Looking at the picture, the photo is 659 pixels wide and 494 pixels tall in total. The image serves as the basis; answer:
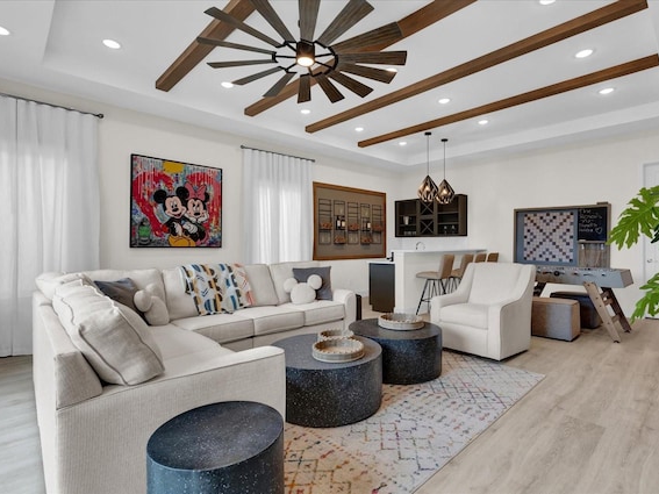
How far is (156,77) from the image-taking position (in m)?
3.97

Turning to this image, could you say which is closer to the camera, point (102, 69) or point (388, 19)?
point (388, 19)

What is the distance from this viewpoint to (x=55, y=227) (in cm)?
392

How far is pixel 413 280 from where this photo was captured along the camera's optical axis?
5620 mm

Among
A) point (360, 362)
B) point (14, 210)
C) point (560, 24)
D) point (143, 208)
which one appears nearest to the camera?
point (360, 362)

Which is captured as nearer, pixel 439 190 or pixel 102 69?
pixel 102 69

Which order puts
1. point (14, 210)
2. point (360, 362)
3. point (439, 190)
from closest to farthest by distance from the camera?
point (360, 362)
point (14, 210)
point (439, 190)

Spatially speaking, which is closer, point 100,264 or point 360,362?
point 360,362

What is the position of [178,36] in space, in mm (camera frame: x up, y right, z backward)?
(1791, -1283, -3192)

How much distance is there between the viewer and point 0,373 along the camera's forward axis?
330 centimetres

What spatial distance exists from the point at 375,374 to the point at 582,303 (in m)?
3.80

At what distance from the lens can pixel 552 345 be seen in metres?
3.97

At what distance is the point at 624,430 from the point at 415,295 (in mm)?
3538

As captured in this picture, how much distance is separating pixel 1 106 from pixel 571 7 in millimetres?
5020

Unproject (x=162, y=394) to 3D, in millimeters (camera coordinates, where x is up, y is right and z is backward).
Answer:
(-600, -678, -1526)

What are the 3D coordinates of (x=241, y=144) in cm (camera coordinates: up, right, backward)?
(150, -129, -547)

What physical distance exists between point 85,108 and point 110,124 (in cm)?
27

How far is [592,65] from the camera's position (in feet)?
11.7

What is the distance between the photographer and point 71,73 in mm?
3607

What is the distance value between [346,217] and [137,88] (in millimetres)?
3970

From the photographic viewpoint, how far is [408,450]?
6.64 feet

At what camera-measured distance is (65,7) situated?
2822mm

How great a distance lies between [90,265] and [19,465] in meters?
2.53
